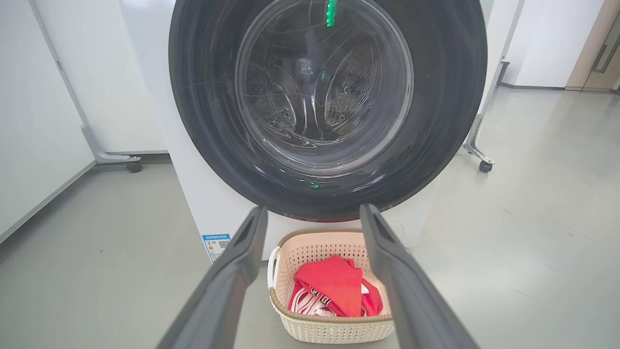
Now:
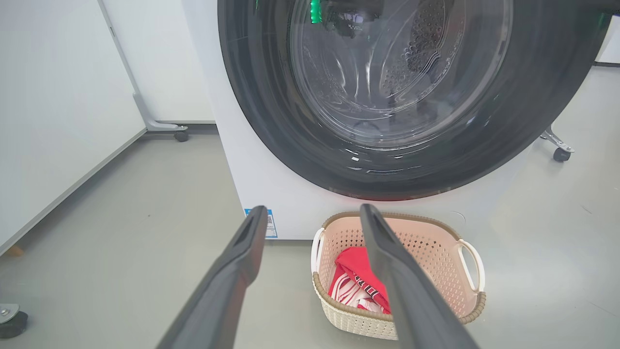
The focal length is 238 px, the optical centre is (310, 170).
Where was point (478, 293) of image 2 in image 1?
hidden
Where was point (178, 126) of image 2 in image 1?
[130, 157]
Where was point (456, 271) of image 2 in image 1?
hidden
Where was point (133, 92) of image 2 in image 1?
[81, 125]
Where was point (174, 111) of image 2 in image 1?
[125, 142]
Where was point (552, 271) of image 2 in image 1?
[482, 269]
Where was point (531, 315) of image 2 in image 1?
[466, 310]
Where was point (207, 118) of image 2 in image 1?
[160, 148]
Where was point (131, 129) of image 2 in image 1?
[79, 163]
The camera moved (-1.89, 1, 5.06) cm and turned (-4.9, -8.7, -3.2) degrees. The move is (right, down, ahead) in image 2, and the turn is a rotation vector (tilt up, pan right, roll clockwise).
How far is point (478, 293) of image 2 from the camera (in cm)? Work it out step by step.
In image 1: hidden, so can't triangulate
Depth ≈ 35.8 cm
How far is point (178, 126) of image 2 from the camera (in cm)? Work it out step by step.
In image 1: (130, 157)
Lens distortion: small
Without the rotation = (130, 157) rotated by (4.9, 8.7, 3.2) degrees = (181, 130)
Parallax in y = 130 - 126 = 4 px, too small to triangulate
Depth ≈ 104.4 cm
